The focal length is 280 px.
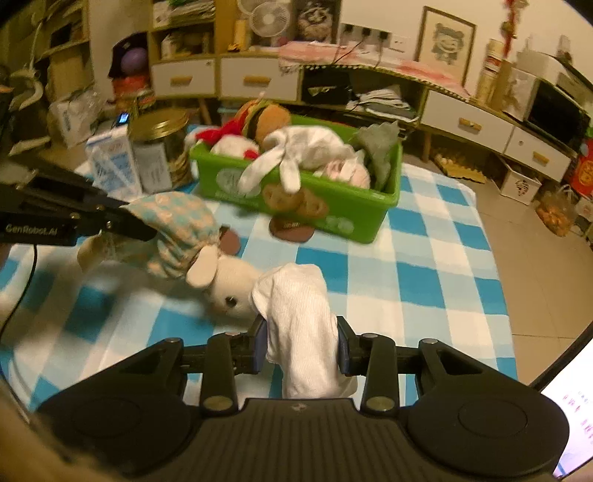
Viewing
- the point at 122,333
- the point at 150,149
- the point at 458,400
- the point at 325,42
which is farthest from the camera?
the point at 325,42

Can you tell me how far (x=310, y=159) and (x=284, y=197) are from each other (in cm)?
5.2

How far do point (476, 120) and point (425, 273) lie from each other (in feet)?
3.632

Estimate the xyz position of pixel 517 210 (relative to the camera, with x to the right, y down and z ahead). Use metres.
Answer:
(1.091, -0.238, 1.047)

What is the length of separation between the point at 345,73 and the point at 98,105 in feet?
4.818

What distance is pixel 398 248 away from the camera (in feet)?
1.025

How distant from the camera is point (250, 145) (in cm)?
32.2

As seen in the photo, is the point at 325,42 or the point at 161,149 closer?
the point at 161,149

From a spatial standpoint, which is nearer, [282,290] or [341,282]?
[282,290]

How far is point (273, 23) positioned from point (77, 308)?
4.270 feet

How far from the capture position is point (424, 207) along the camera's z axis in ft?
1.255

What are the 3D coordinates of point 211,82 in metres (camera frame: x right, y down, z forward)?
(-0.404, -0.809, 1.047)

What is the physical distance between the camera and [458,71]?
38.73 inches

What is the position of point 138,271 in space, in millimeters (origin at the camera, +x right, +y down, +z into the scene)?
(-166, 14, 253)

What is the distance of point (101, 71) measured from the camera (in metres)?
1.139

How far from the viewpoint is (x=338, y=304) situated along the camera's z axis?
9.91 inches

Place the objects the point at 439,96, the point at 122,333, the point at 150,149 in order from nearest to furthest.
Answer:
the point at 122,333, the point at 150,149, the point at 439,96

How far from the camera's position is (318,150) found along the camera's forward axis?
0.916ft

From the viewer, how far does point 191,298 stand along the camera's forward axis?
0.238 m

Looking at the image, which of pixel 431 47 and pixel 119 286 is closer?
pixel 119 286

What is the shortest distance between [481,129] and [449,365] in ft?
4.336

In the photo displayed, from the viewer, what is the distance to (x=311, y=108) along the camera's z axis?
1.116 m

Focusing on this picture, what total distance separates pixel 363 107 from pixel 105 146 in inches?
41.26
